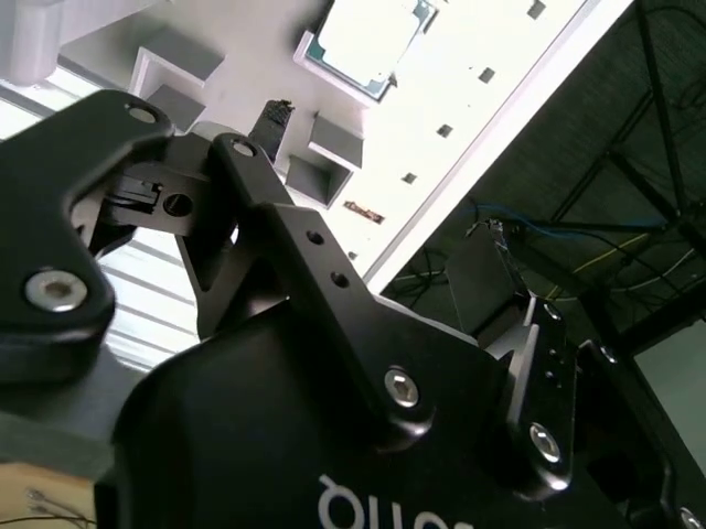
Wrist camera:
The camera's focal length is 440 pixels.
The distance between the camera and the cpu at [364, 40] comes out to 22.6 centimeters.
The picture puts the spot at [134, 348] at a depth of 43.3 centimeters.
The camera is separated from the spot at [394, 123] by 27.4 centimeters.
